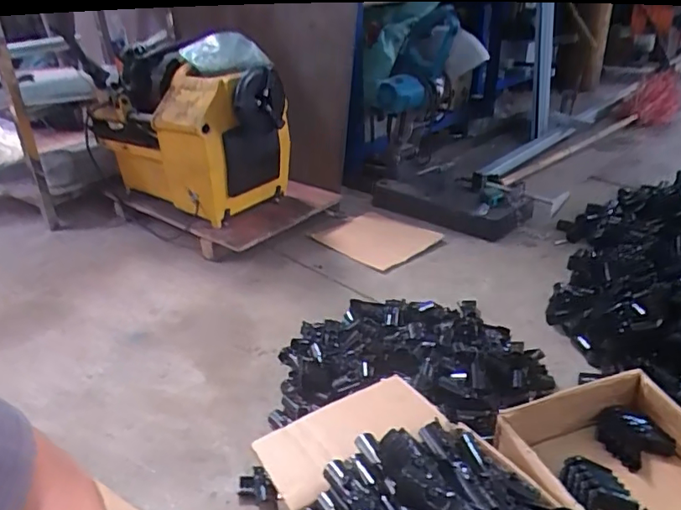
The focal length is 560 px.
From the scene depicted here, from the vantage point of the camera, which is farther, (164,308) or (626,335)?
(164,308)

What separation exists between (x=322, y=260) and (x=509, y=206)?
567mm

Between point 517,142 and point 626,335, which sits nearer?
point 626,335

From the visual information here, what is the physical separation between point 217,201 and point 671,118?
2003 mm

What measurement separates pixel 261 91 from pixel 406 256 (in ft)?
1.887

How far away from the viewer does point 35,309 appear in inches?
51.34

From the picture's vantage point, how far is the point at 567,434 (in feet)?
2.971

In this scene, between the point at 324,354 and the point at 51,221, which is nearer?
the point at 324,354

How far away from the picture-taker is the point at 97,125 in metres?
1.598

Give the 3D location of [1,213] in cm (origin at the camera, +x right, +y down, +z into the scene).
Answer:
(-109.7, -13.4, 179.8)

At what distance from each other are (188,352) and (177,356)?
0.113 ft

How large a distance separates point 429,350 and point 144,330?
0.648 metres

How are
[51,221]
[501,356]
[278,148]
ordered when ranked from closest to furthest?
[501,356] → [278,148] → [51,221]

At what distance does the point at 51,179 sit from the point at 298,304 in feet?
2.932

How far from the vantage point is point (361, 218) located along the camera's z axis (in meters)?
1.681

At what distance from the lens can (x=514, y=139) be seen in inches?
91.65

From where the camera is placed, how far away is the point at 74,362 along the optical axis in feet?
3.734

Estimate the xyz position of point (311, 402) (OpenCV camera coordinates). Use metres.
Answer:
(-0.052, 0.262, 0.990)

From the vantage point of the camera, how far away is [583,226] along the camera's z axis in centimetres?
158.5

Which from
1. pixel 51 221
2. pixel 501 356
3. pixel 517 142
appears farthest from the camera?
pixel 517 142

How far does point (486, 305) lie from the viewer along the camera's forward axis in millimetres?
1319

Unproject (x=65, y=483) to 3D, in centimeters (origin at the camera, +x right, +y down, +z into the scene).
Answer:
(-16.3, 13.5, 32.9)

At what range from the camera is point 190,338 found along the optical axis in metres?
1.233
